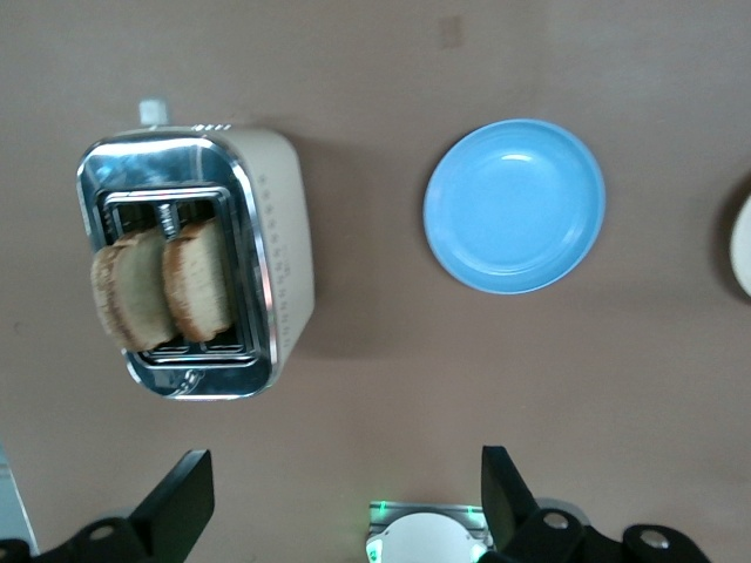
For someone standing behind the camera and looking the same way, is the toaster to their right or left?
Left

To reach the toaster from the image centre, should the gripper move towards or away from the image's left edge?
Towards

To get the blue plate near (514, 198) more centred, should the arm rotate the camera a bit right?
Yes

